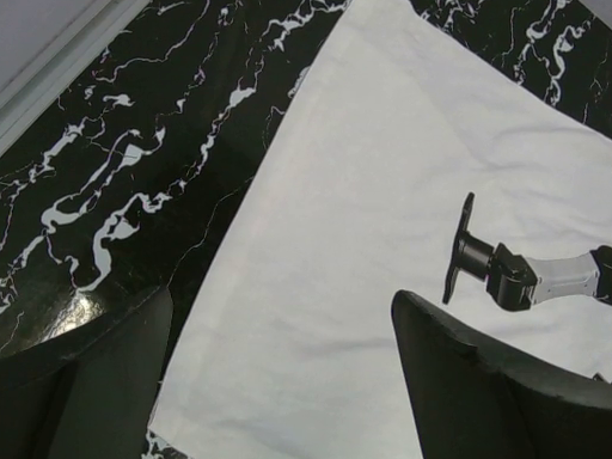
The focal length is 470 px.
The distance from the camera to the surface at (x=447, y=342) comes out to 104mm.
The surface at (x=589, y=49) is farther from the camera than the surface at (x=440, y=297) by 155mm.
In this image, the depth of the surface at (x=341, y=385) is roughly 384mm.
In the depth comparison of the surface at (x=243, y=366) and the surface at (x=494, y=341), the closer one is the surface at (x=494, y=341).
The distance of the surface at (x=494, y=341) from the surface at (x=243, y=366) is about 286mm.
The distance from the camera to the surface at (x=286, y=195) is 407mm.
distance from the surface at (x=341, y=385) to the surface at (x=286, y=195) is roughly 167mm
